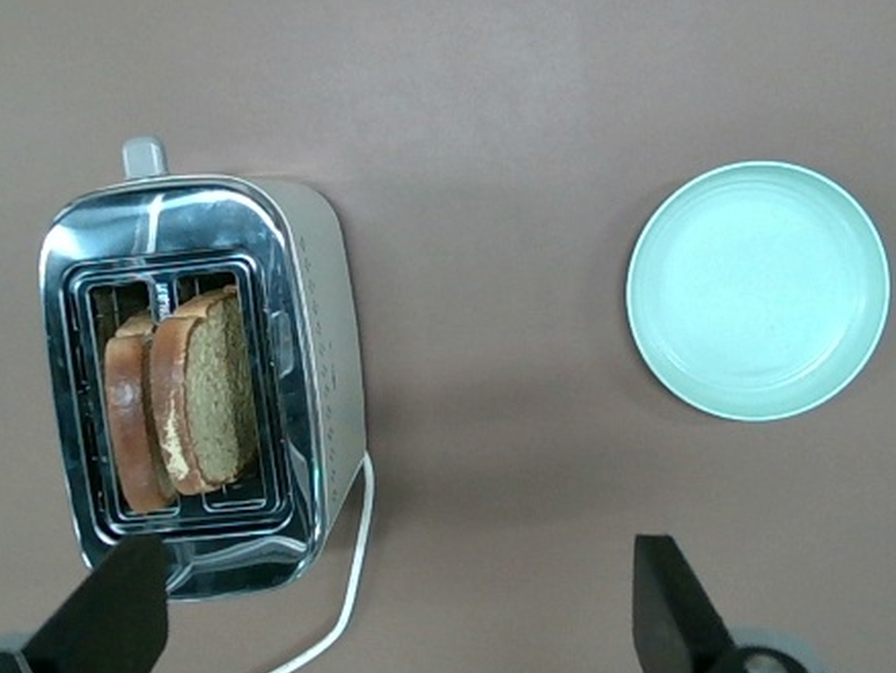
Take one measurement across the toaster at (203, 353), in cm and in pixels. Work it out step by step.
True span ≈ 24.7 cm
Edge pixels: (183, 176), (232, 594)
Apparent span = √((232 − 183)² + (594 − 176)²) = 421 px
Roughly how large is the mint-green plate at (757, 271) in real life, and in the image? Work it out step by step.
True span ≈ 19.7 cm
Edge pixels: (629, 291), (888, 291)
Apparent span = 888 − 629 = 259 px
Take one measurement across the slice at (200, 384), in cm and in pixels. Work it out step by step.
True span ≈ 10.6 cm
Edge pixels: (190, 299), (213, 490)
Apparent span = √((213 − 190)² + (490 − 299)²) = 192 px
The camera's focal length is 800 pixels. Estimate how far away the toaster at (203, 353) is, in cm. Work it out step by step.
Distance from the camera = focal length × true span / apparent span = 800 × 24.7 / 421 = 46.9 cm
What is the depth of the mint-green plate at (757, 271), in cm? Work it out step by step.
Distance from the camera = focal length × true span / apparent span = 800 × 19.7 / 259 = 60.8 cm
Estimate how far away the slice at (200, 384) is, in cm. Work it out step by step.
Distance from the camera = focal length × true span / apparent span = 800 × 10.6 / 192 = 44.2 cm
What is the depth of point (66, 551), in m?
0.656
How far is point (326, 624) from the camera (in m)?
0.651
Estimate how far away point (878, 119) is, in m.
0.608
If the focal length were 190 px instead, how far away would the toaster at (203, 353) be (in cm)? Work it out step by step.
Distance from the camera = focal length × true span / apparent span = 190 × 24.7 / 421 = 11.1 cm
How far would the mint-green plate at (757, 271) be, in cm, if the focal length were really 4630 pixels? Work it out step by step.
Distance from the camera = focal length × true span / apparent span = 4630 × 19.7 / 259 = 352.2 cm
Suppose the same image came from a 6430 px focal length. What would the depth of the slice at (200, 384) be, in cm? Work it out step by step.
Distance from the camera = focal length × true span / apparent span = 6430 × 10.6 / 192 = 355.0 cm
